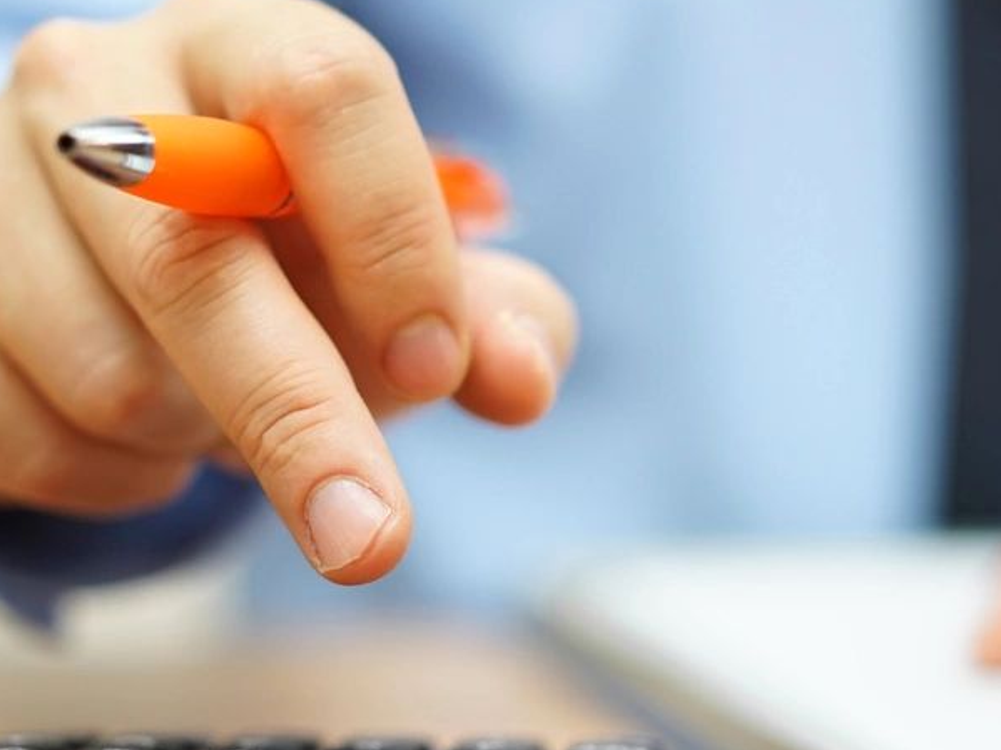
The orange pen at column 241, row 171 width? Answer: 11 mm
